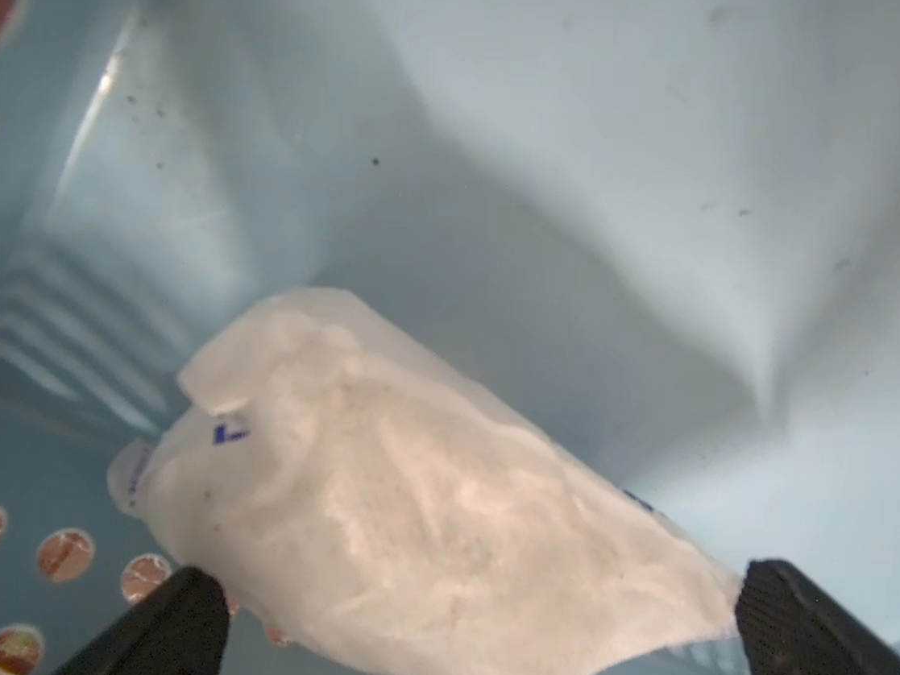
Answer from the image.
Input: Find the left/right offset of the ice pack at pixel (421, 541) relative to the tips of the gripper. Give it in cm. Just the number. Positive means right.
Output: -1.0
